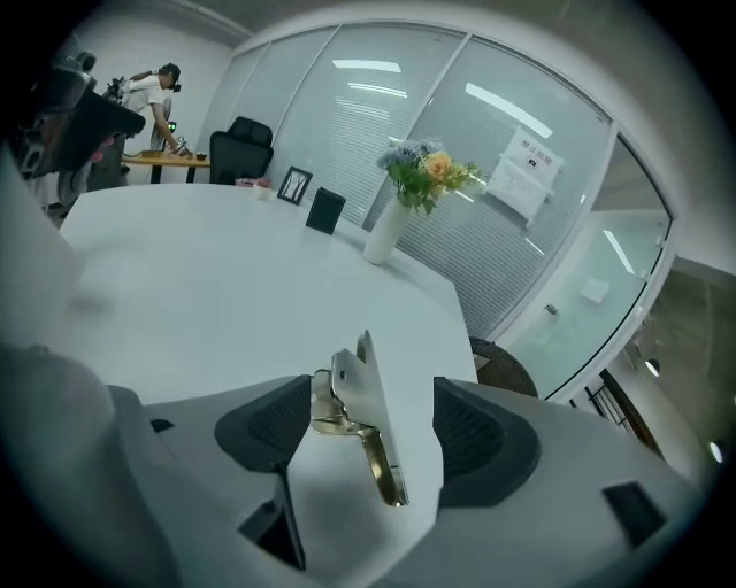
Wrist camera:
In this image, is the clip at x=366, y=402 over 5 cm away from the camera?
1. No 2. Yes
2
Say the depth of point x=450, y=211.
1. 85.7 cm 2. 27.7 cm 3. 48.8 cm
1
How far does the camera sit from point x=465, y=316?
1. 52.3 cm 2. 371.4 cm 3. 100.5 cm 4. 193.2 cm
3
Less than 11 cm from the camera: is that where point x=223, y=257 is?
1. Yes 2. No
2
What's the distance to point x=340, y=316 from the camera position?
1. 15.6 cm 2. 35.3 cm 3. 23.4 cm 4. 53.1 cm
3
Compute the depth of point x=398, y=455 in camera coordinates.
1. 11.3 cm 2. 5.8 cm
1
